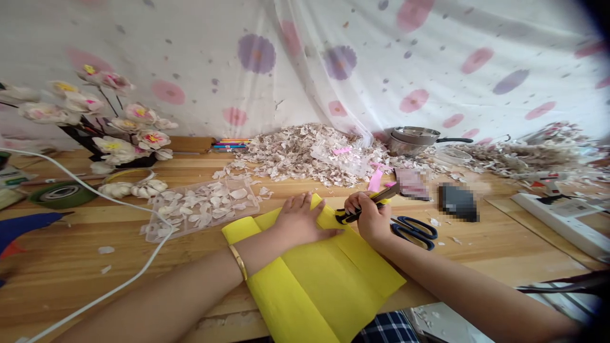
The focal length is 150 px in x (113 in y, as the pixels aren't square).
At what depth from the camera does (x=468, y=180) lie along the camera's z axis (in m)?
0.508

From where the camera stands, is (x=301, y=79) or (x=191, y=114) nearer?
(x=301, y=79)

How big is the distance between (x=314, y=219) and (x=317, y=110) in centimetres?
46.4

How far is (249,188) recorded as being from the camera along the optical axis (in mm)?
372

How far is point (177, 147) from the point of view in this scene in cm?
49.1

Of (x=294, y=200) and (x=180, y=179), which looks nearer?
(x=294, y=200)

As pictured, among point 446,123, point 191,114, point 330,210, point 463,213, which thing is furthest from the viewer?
point 446,123

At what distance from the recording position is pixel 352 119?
514mm

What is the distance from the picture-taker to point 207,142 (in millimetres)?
518

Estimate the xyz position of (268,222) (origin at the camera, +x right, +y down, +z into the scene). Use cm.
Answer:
(-8.0, 13.5, 30.7)

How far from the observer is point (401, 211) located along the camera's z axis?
14.80 inches

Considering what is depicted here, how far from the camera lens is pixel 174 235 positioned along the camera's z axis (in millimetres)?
271

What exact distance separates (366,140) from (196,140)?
1.990 ft

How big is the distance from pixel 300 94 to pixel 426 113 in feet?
1.642

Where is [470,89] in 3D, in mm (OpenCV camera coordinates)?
(564, -380, 515)

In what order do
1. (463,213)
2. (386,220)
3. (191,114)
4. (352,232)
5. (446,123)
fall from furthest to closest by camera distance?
(446,123)
(191,114)
(463,213)
(352,232)
(386,220)

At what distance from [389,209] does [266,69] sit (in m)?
0.537

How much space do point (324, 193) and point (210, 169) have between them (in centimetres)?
34.5

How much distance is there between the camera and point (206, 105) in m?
0.459

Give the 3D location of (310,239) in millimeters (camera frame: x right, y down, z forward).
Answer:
(7, 153, 257)

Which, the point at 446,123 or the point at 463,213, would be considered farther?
the point at 446,123

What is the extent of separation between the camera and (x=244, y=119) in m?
0.507

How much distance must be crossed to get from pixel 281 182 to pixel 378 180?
296 mm
